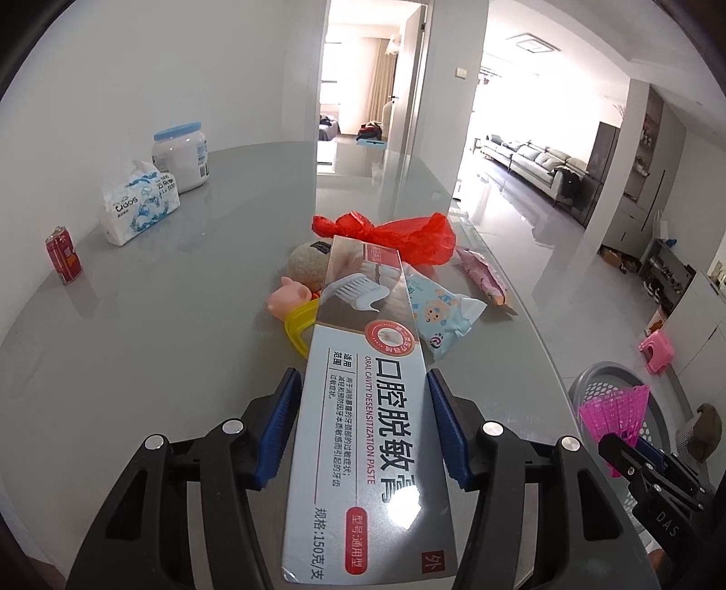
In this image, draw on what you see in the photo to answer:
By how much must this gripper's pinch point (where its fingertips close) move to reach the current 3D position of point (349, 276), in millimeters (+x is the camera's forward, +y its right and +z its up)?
(30, -7, 51)

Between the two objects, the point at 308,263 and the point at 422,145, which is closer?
the point at 308,263

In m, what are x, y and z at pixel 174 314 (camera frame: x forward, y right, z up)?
(0.260, -0.210, -0.012)

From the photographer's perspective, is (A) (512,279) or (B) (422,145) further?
(B) (422,145)

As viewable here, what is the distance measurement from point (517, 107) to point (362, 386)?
272.85 inches

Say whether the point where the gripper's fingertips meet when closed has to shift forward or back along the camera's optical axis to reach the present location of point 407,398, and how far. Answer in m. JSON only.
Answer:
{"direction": "back", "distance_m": 0.029}

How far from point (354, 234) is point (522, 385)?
25.9cm

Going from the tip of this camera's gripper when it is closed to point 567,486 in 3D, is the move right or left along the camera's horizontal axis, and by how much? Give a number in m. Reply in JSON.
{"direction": "right", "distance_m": 0.052}

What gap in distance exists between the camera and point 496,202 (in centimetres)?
299.2

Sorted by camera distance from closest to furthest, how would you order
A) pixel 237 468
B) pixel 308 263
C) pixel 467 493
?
pixel 237 468 → pixel 467 493 → pixel 308 263

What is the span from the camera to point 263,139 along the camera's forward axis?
1.570 metres

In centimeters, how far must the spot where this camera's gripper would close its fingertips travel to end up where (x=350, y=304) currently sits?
3.6

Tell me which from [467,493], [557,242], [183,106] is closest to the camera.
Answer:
[467,493]

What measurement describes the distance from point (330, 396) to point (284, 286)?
19.4 cm

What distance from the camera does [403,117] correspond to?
2.122 metres

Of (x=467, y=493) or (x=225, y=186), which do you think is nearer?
(x=467, y=493)

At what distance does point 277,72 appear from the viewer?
1.365 m

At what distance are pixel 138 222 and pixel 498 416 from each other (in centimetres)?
60.2

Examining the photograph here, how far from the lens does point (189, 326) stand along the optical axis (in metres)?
0.251

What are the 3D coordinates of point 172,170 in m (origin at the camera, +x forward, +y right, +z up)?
(0.465, -0.428, 0.300)

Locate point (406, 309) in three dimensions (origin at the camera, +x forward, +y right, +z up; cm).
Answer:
(14.6, 2.3, -0.3)

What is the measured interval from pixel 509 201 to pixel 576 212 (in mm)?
1330

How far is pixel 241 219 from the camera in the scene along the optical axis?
1.414ft

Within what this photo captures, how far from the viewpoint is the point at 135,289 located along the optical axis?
280 mm

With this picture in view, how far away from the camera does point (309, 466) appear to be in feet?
0.239

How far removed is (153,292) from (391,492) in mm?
354

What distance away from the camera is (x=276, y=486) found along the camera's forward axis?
157mm
